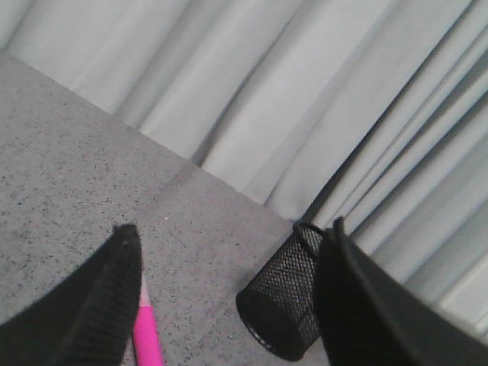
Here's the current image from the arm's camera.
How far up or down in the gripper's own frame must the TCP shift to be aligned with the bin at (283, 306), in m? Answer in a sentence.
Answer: In the gripper frame, the vertical correction needed to align with the bin at (283, 306) is 0.228 m down.
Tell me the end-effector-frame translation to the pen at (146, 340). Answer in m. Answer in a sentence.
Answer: Measured from the fingertips in the gripper frame, the pen at (146, 340) lies 0.056 m to the left, 0.171 m down and 0.144 m forward.
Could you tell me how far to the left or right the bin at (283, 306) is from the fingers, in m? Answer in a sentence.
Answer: Seen from the wrist camera, the bin at (283, 306) is offset from the fingertips by 0.049 m to the right.
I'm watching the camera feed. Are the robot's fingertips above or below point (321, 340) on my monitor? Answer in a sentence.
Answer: The robot's fingertips appear above point (321, 340) in the picture.
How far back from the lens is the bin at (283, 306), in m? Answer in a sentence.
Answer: The camera depth at the bin at (283, 306) is 0.420 m.
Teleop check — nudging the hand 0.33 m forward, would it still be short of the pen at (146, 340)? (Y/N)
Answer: N
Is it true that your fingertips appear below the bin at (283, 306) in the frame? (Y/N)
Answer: N.
